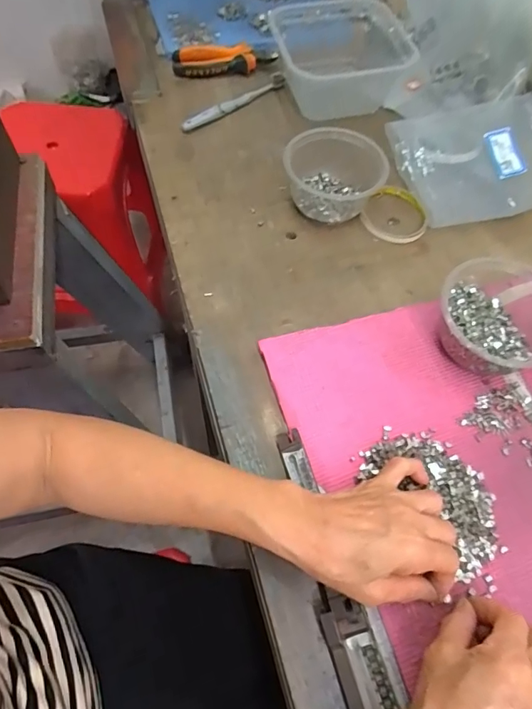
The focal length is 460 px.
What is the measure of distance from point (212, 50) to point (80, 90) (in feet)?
3.04

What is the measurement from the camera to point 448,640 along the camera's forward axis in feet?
0.99

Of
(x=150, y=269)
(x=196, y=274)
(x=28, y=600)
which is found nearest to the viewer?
(x=28, y=600)

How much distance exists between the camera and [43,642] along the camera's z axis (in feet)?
1.30

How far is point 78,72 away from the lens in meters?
1.37

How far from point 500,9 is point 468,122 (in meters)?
0.17

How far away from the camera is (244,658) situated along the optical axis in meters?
0.53

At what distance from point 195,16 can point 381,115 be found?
13.07 inches

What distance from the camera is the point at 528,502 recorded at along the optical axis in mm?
391

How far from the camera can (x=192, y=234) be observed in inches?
20.61

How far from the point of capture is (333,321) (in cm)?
47.2

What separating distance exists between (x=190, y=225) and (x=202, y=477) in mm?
310

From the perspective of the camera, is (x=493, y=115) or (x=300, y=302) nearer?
(x=300, y=302)

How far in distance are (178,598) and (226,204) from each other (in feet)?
1.56

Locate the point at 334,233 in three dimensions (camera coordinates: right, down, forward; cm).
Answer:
(7.9, -14.1, 53.5)

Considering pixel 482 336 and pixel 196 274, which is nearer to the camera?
pixel 482 336

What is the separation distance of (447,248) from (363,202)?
112mm

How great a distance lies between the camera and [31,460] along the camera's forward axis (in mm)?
322

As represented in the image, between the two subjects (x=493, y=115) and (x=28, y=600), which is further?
(x=493, y=115)

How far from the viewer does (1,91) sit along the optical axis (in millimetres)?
1375

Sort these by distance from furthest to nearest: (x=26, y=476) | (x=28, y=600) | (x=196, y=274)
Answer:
(x=196, y=274) → (x=28, y=600) → (x=26, y=476)

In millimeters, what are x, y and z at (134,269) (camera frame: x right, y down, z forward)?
(-325, -210, 1133)

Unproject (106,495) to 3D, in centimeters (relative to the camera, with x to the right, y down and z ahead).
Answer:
(-11.6, 10.3, 33.5)
